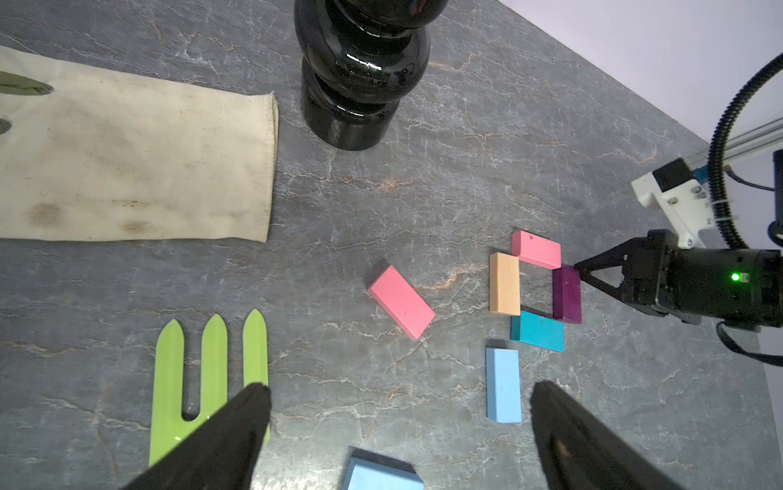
[request] Quick one: depth of the green garden fork in cm? Just the number.
[reply] 19.4
[request] Determine the physical width of the loose pink block. Measure in cm. Just the number.
[reply] 3.0
[request] how big is the loose pink block lengthwise
Measure in cm. Just the number.
[reply] 6.0
